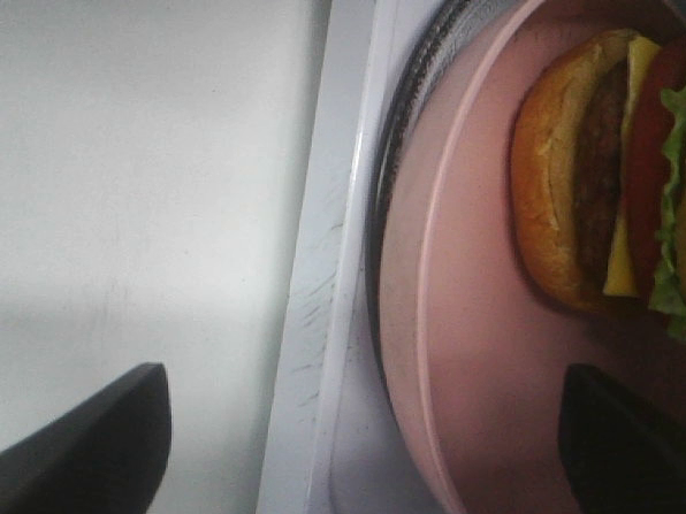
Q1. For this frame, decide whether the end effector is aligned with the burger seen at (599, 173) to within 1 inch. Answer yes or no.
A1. No.

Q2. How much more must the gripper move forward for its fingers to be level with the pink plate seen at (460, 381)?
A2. 3 inches.

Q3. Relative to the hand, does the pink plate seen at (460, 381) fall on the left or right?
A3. Right.

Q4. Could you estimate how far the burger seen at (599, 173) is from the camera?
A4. 7 inches.

